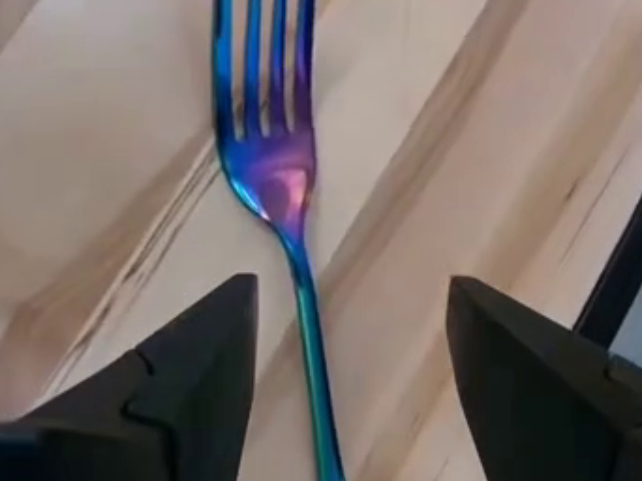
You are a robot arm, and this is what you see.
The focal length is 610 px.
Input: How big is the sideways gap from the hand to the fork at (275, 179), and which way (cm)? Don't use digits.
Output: Left: two centimetres.
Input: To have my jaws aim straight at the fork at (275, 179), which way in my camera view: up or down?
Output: Up.
